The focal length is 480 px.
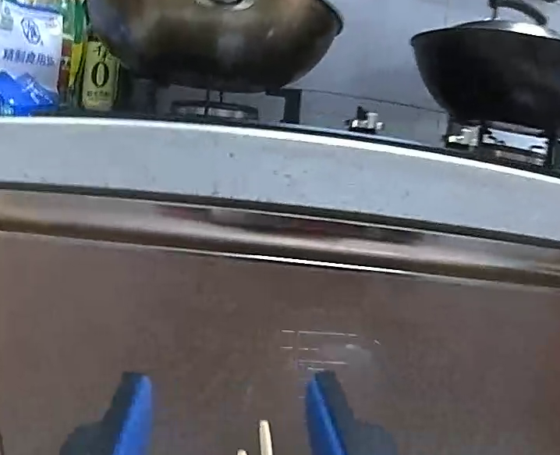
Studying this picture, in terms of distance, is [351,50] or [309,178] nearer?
[309,178]

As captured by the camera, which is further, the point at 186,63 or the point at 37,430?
the point at 186,63

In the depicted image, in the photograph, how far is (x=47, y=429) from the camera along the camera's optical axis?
341mm

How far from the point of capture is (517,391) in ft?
1.153

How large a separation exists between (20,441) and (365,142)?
0.371 m

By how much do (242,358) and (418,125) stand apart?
68.9cm

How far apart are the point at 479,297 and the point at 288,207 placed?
0.157 meters

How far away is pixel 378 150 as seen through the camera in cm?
29.9

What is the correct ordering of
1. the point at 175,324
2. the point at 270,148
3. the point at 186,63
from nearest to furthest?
1. the point at 270,148
2. the point at 175,324
3. the point at 186,63

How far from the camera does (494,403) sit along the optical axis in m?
0.352

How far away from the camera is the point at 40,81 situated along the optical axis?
54.1 cm

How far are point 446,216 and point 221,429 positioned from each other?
0.228 m

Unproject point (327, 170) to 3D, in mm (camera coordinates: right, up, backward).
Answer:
(30, 36, -300)

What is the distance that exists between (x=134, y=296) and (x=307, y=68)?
389mm

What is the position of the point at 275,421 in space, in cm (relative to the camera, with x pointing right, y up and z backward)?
(-0.1, -14.7, -34.4)

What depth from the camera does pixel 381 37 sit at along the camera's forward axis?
33.30 inches

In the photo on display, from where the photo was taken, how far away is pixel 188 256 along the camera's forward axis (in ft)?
1.030

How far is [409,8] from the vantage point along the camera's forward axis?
0.835m

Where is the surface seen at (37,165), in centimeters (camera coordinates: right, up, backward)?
(-16.2, 4.4, -29.1)

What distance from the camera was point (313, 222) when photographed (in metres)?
0.312

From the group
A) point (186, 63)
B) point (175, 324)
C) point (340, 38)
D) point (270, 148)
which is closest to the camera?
point (270, 148)

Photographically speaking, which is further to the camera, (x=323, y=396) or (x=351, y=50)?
(x=351, y=50)

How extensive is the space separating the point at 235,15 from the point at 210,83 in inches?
4.91
